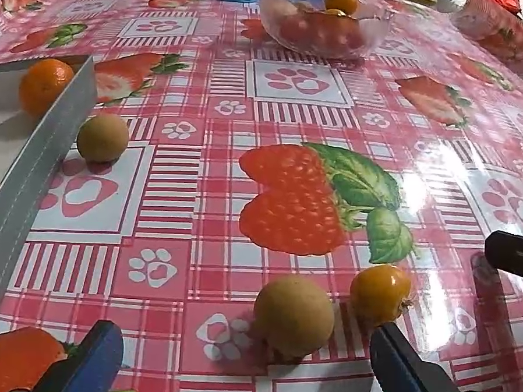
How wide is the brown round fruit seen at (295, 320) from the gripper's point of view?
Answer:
about 2.7 cm
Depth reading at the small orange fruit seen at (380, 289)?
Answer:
about 11.9 cm
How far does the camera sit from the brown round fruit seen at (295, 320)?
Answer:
about 10.8 cm
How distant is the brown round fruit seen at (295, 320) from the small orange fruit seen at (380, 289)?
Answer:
about 3.4 cm
